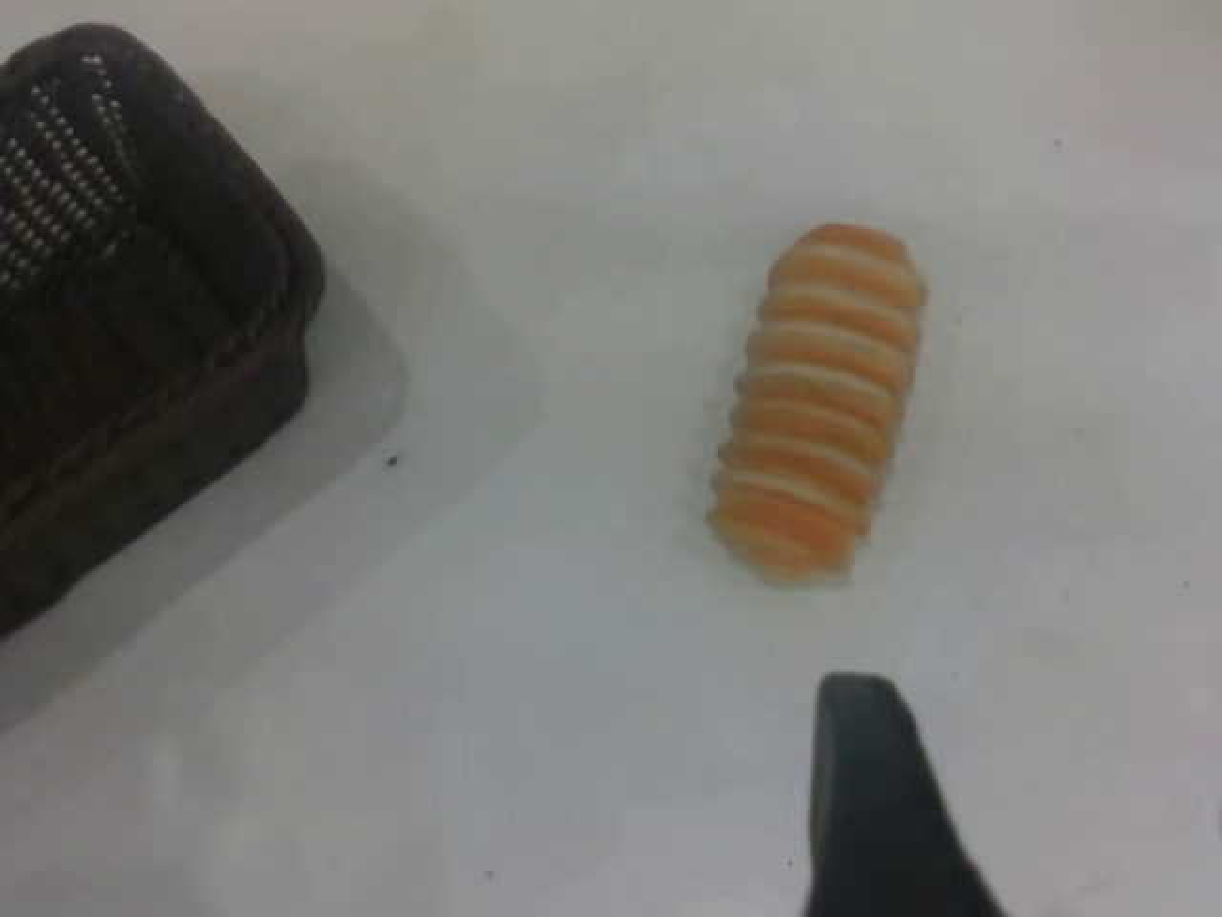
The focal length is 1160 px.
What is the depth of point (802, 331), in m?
0.431
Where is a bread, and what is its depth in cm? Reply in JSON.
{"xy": [816, 428], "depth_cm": 41.2}
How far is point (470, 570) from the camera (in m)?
0.460
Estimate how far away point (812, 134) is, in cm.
52.1
